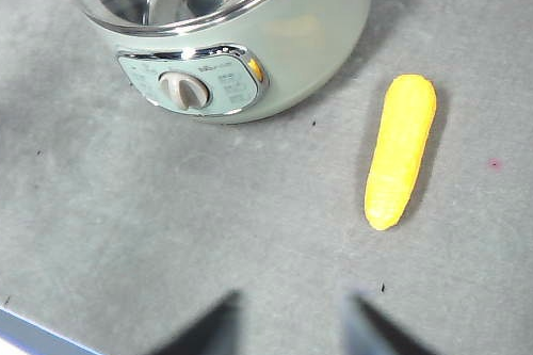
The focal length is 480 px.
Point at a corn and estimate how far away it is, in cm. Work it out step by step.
Location: (400, 164)
Edge pixels: (383, 230), (416, 75)
Apparent size = sqrt((416 - 383)**2 + (230 - 75)**2) = 158 px
Actual size ~ 12.9 cm
Depth = focal length * actual size / apparent size = 480 * 12.9 / 158 = 39.2 cm
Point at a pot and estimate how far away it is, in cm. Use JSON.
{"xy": [229, 55], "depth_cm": 35.0}
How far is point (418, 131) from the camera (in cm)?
37.6
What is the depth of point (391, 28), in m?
0.454
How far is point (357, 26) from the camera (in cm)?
41.4
